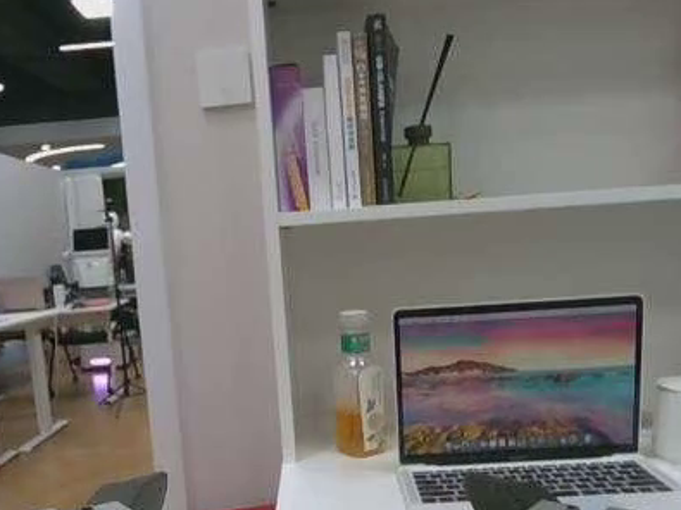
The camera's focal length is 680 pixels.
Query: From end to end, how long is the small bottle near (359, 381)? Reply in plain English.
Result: 20.2 cm, roughly.
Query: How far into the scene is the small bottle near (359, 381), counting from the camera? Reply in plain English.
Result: The depth is 93.0 cm.
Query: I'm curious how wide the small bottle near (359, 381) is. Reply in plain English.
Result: I'd estimate 6.5 cm.
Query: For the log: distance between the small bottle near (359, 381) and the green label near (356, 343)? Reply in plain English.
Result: Straight line: 5.3 cm.
